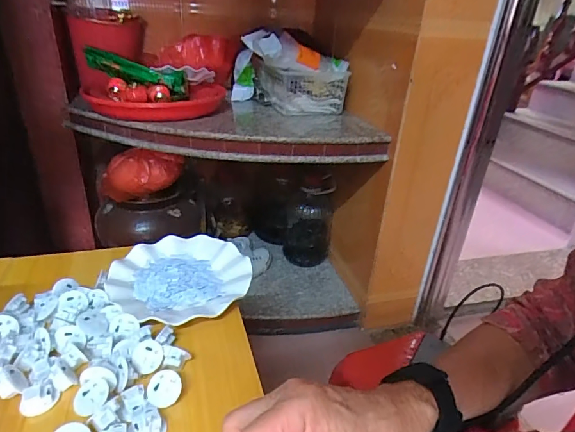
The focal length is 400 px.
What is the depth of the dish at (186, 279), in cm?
53.9
